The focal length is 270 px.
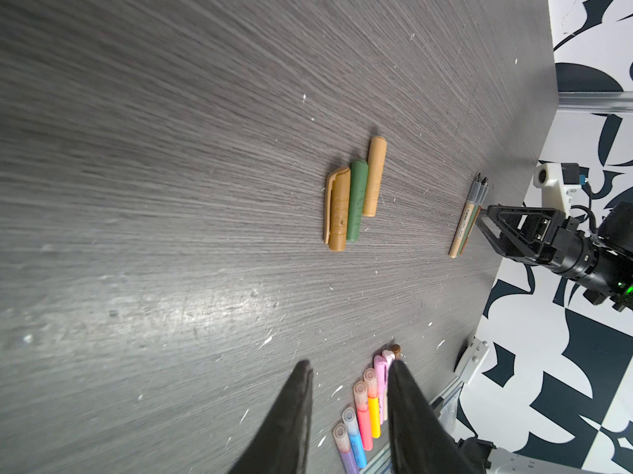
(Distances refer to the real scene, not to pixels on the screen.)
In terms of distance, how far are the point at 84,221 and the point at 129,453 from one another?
0.407 feet

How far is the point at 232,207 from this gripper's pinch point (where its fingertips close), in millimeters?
101

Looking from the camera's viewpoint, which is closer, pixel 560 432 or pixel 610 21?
pixel 610 21

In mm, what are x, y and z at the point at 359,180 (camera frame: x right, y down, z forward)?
(32, -39, 192)

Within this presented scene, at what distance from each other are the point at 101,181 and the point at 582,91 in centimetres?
91.9

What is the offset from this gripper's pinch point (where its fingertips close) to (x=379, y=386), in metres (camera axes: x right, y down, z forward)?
(0.071, 0.129, 0.239)

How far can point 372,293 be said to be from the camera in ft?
0.90

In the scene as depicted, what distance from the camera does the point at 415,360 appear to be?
43.0 cm

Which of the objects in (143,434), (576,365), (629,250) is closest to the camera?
(143,434)

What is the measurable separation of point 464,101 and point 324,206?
21.9 centimetres

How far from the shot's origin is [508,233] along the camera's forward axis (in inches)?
13.09

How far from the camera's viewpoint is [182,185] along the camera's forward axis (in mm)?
133

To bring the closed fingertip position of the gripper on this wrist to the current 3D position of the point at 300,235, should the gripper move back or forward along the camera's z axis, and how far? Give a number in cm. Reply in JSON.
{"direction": "forward", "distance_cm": 9.2}

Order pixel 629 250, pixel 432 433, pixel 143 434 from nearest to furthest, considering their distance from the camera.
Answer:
pixel 432 433 → pixel 143 434 → pixel 629 250

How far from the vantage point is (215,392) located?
18.5 centimetres

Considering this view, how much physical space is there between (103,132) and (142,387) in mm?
119

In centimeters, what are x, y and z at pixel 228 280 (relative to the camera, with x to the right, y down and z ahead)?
(-5.0, 2.3, 16.4)

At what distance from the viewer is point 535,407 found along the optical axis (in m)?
0.65

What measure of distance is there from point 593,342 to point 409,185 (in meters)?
0.71

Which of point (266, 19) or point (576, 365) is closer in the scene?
point (266, 19)

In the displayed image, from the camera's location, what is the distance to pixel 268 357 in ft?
0.68

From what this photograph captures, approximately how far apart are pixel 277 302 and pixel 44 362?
0.11 metres

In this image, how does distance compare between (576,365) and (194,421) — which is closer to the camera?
(194,421)

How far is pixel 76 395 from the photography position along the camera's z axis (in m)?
0.14

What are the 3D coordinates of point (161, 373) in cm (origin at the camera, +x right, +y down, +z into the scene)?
(-8.2, 6.9, 15.8)

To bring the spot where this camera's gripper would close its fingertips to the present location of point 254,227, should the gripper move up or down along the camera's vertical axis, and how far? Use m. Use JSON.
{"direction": "up", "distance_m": 0.053}

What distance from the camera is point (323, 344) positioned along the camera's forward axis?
24.6cm
